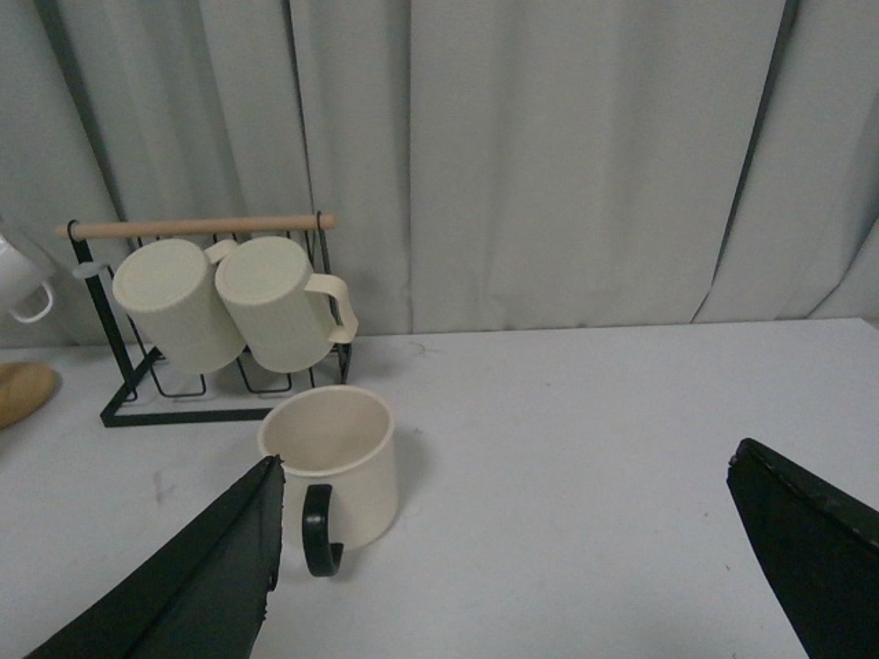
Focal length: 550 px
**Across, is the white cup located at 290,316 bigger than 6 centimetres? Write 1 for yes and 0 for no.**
1

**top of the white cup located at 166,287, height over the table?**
17 centimetres

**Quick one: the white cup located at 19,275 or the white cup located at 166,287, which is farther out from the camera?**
the white cup located at 19,275

